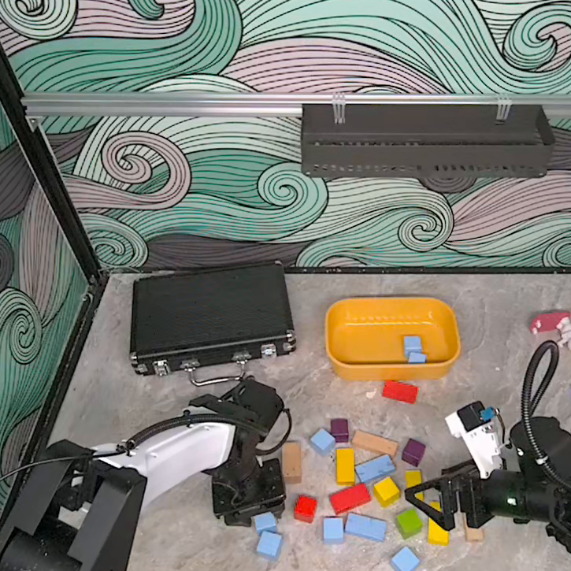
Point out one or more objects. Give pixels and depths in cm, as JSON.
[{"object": "blue cube", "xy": [269, 544], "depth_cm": 84.0}, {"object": "red cube", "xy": [305, 508], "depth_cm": 88.3}, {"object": "red long block", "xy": [356, 495], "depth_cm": 91.1}, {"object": "wooden block angled", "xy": [361, 439], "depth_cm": 97.6}, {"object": "black briefcase", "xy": [165, 318], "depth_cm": 106.8}, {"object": "blue cube", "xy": [405, 563], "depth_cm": 82.4}]
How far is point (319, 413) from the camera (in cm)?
101.9
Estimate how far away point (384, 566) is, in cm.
84.4
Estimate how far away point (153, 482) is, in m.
0.518
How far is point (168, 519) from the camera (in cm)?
89.3
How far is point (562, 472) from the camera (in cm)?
62.3
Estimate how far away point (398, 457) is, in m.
0.957
